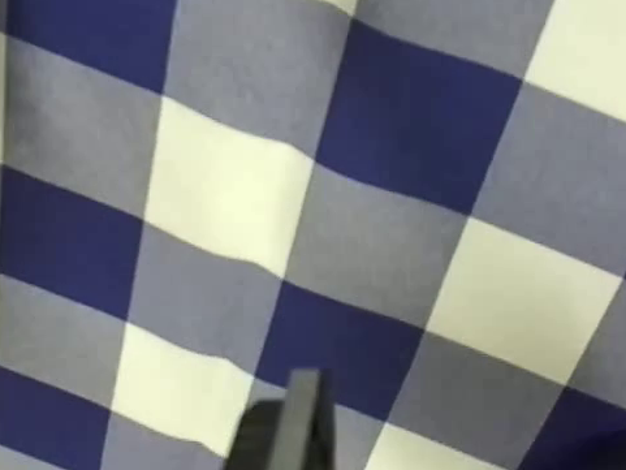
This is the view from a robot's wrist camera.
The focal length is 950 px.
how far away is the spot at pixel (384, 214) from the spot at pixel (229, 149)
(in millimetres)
45mm
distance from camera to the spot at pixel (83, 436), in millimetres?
342mm
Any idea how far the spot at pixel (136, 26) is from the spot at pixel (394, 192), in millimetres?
77mm
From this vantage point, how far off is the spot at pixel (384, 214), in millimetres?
257mm
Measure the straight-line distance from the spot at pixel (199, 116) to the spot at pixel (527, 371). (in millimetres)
116mm
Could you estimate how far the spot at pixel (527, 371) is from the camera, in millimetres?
271mm
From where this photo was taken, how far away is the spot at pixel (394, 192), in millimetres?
252mm
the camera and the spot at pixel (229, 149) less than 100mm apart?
No
